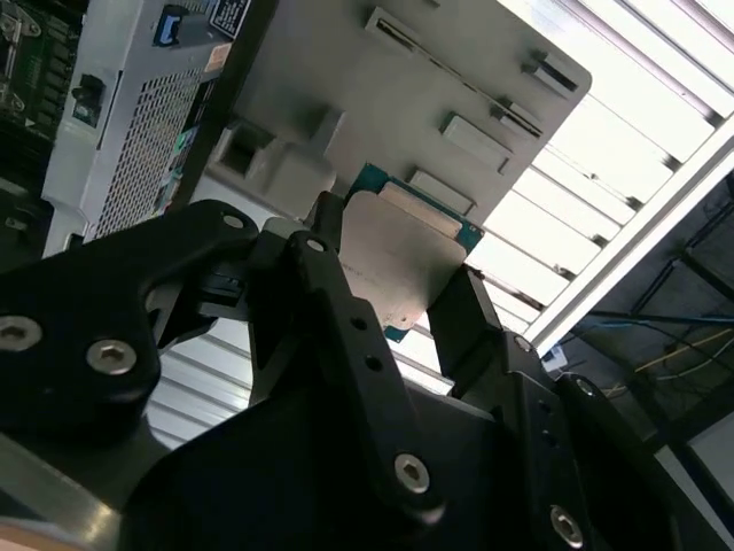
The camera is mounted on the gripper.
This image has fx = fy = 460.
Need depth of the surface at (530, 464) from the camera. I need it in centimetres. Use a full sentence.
In camera coordinates, the surface at (530, 464) has a depth of 7.5 centimetres.
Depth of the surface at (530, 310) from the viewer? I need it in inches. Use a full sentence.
Measured from the camera, the surface at (530, 310) is 16.8 inches away.
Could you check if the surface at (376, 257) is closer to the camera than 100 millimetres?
no
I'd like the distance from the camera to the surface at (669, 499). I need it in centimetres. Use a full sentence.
The surface at (669, 499) lies at roughly 8.6 centimetres from the camera.
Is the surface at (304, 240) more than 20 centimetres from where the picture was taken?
no
